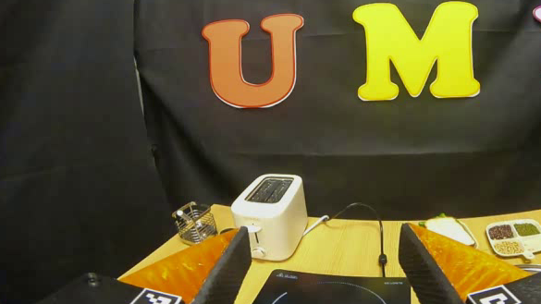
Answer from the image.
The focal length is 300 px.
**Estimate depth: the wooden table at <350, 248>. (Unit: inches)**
25 in

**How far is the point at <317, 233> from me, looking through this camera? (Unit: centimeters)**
72 cm

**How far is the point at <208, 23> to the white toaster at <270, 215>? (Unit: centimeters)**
66 cm

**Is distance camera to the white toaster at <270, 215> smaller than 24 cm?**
nope

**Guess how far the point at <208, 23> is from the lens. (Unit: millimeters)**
824 mm

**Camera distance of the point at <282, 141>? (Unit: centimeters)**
85 cm

